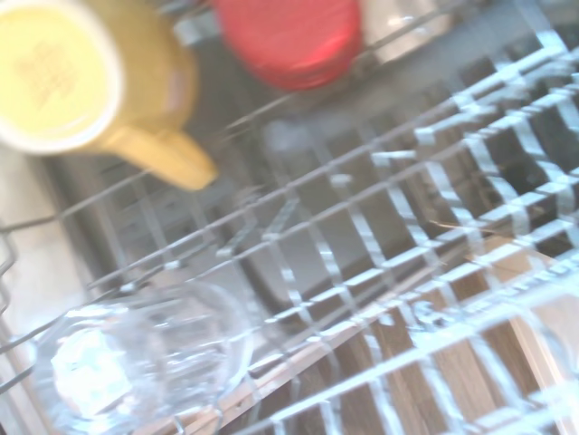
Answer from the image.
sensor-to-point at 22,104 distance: 0.28 m
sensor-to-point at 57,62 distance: 0.28 m
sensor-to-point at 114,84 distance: 0.28 m
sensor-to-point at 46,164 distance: 0.50 m
